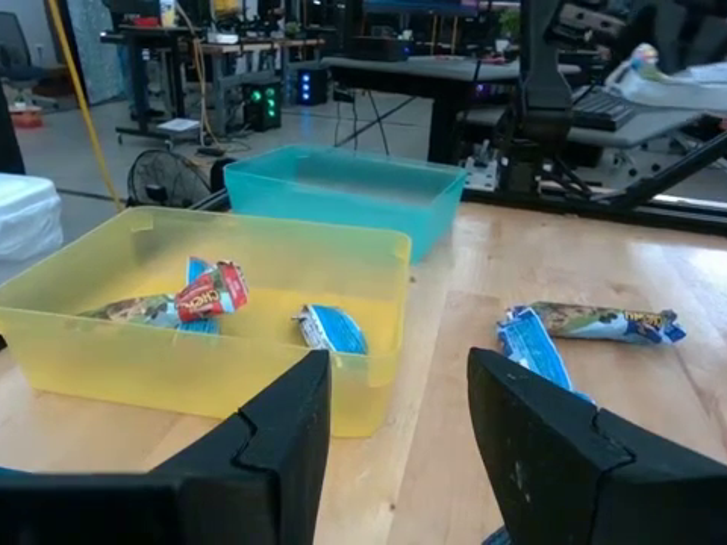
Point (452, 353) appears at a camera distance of 39.5 centimeters.
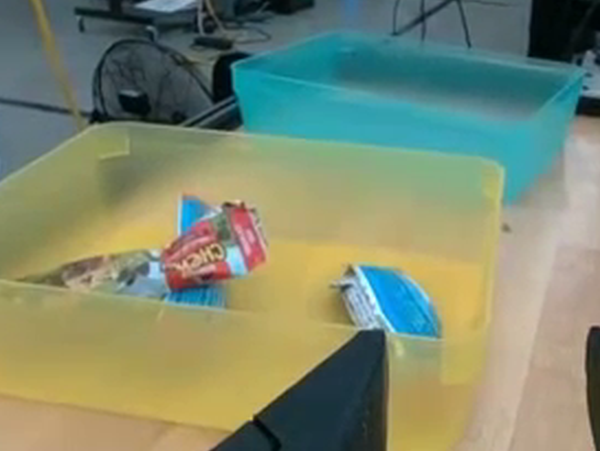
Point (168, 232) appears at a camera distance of 49.2 centimeters.
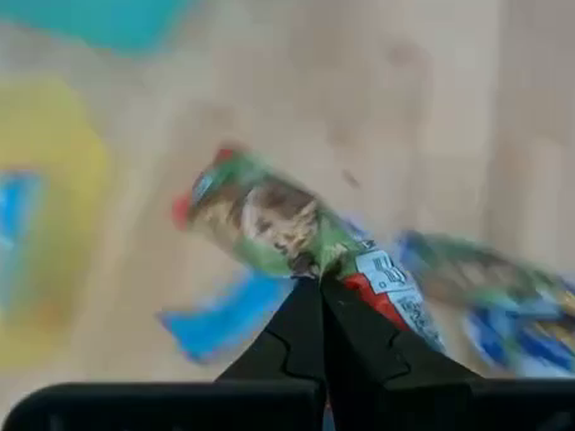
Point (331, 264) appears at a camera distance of 12.0 centimeters.
